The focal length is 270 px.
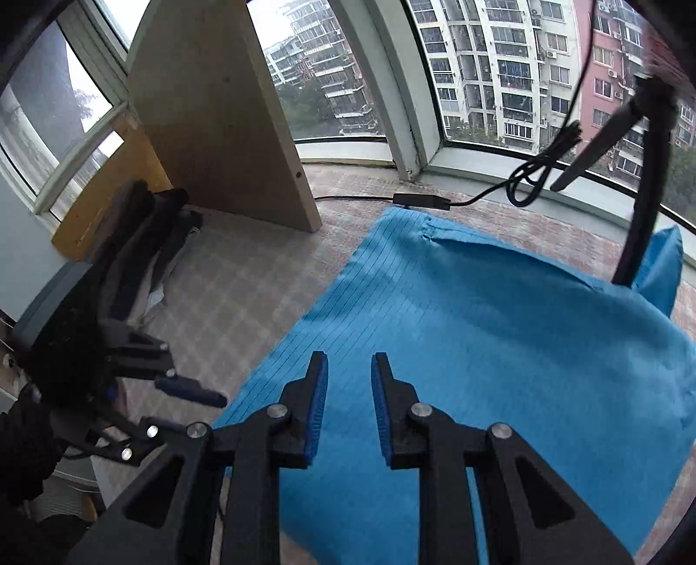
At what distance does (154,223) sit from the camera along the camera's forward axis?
351mm

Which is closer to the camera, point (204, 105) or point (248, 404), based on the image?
point (248, 404)

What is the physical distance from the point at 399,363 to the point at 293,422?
121mm

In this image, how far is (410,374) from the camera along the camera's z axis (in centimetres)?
17.9

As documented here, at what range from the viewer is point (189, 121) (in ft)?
0.950

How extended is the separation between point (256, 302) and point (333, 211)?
142 mm

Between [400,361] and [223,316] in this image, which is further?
[223,316]

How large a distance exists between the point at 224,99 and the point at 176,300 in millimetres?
299

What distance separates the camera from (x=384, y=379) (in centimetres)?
10.0

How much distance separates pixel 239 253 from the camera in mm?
350

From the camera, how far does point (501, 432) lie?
6.4cm

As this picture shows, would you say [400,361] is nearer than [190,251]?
Yes

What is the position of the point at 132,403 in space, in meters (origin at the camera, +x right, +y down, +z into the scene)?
(-0.337, 0.176, 0.286)

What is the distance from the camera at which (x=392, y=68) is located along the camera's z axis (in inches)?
7.43

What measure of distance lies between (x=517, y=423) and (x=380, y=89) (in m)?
0.301

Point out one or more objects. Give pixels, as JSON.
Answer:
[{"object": "tripod leg", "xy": [640, 209]}, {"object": "cable", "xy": [535, 174]}]

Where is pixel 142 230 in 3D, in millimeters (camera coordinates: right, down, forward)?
(-341, -99, 337)

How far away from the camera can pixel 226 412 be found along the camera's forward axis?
0.553 feet
